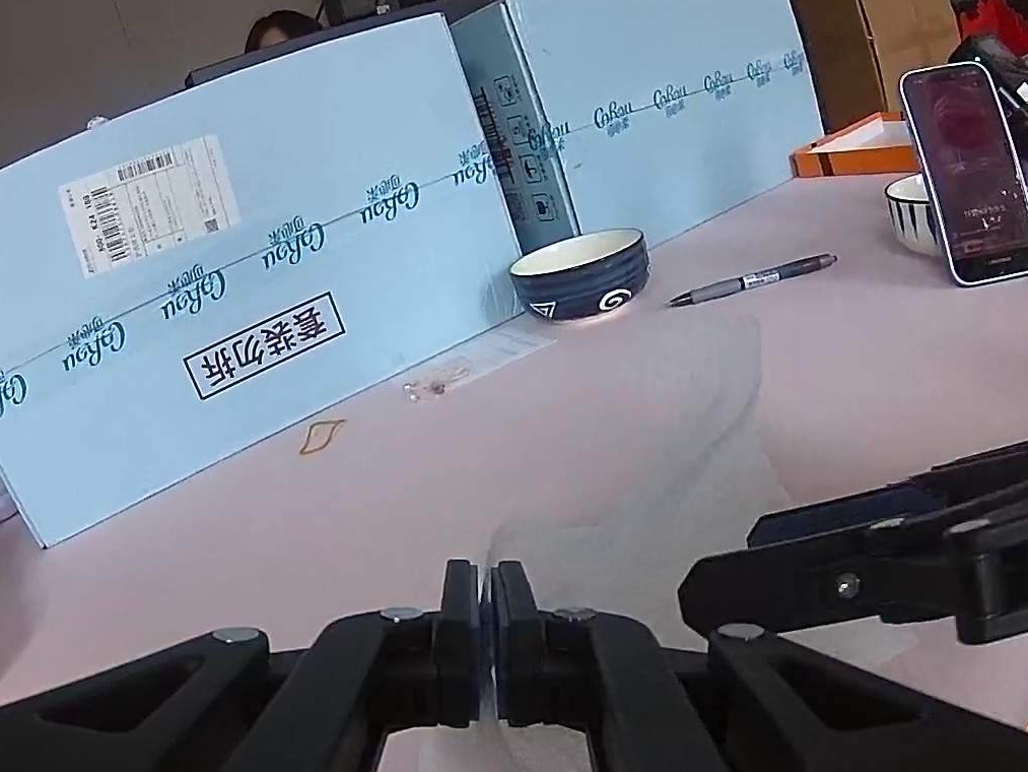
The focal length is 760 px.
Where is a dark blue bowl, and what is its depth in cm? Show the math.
Pixel: (584, 275)
Endpoints: (516, 293), (648, 260)
Apparent size = √((648 − 516)² + (293 − 260)²) = 136 px
Actual size ≈ 10.8 cm
Depth = focal length × actual size ÷ apparent size = 760 × 10.8 ÷ 136 = 60.4 cm
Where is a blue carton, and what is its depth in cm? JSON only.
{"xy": [252, 248], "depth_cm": 56.7}
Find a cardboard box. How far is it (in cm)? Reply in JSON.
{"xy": [877, 18], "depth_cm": 96.9}
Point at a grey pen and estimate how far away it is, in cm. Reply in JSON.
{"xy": [815, 261], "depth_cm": 54.3}
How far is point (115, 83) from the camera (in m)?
3.65
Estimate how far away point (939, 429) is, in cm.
30.6
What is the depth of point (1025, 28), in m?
1.18
